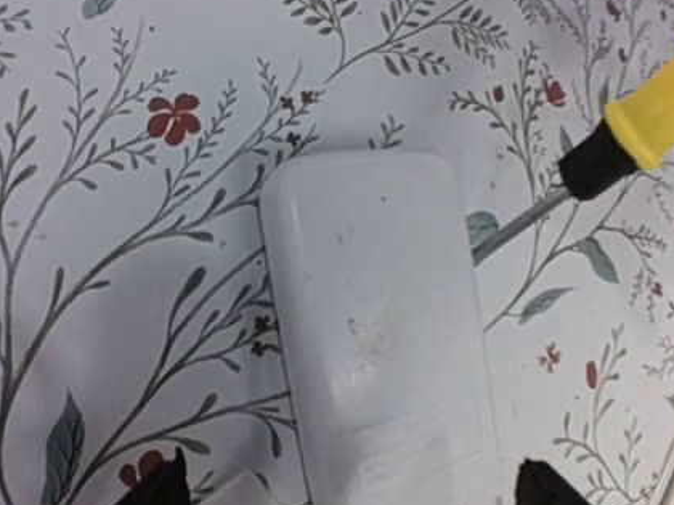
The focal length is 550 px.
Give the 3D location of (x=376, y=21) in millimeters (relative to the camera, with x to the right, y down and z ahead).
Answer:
(12, -71, 158)

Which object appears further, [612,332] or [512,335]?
[612,332]

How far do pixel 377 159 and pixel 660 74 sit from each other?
70mm

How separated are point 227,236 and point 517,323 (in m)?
0.098

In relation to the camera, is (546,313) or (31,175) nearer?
(31,175)

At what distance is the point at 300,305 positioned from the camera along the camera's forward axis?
0.121 m

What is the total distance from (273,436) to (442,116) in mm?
107

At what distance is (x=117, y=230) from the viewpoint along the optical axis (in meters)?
0.120

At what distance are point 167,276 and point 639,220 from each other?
19.2cm

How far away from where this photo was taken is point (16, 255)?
0.108 meters

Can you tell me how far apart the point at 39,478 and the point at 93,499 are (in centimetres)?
1.3

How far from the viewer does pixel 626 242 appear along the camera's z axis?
0.675ft

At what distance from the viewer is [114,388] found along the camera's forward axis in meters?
0.116

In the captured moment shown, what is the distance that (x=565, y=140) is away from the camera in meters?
0.193

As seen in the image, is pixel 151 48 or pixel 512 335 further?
pixel 512 335

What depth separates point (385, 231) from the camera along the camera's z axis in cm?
13.2

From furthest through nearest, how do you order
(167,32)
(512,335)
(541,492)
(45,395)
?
(512,335) > (167,32) > (45,395) > (541,492)

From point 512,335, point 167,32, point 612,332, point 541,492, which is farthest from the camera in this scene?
point 612,332

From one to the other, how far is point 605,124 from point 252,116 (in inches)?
3.44

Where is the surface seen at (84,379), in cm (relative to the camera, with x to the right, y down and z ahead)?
(-5.7, 2.9, 11.3)

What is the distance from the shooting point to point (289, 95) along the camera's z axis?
0.143 m

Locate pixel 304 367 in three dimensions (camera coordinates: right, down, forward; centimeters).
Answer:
(-0.7, 2.6, 12.1)

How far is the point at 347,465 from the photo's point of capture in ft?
0.403
